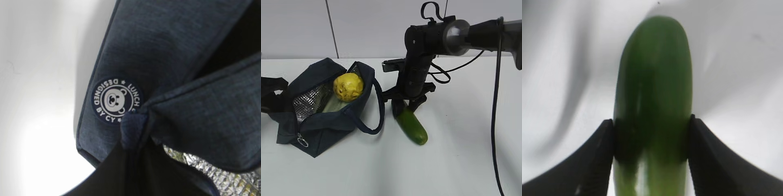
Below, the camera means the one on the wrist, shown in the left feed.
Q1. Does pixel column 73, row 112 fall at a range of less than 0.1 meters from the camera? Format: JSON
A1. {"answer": false}

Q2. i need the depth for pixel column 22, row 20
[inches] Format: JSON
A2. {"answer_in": 7.1}

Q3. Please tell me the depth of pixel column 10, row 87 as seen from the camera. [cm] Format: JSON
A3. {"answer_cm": 18.0}

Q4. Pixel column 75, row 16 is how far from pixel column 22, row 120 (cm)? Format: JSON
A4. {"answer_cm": 10.9}

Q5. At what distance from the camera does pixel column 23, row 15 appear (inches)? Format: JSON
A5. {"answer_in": 7.1}

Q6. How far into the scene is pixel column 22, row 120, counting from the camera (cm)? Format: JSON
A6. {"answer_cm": 18.4}

